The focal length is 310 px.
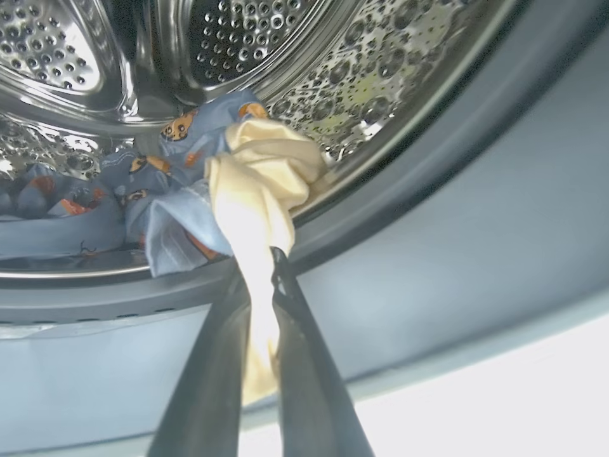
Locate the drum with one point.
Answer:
(25,44)

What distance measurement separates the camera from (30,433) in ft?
0.414

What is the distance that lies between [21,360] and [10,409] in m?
0.022

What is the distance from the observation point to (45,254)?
15.6 centimetres

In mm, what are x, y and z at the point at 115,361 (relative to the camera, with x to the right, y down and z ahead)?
(-95, 67, 147)

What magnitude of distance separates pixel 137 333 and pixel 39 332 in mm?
49

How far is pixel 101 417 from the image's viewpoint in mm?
134

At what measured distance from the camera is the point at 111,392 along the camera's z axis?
0.139m

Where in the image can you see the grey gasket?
(500, 241)

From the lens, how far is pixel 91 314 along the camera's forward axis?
0.150 metres

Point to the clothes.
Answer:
(25, 216)

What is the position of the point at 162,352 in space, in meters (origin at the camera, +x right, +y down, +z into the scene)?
(-0.072, 0.064, 0.153)

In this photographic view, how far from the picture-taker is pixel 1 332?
13.7 cm

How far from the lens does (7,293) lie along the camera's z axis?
13.8cm

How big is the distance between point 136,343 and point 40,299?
0.054 metres

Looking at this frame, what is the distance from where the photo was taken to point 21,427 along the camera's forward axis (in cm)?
12.6

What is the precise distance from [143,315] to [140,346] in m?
0.015
